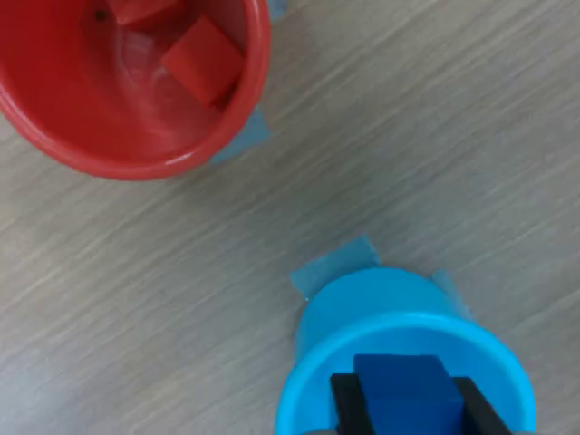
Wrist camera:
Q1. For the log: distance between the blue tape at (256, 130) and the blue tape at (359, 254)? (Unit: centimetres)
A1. 8

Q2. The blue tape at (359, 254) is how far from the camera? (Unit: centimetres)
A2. 27

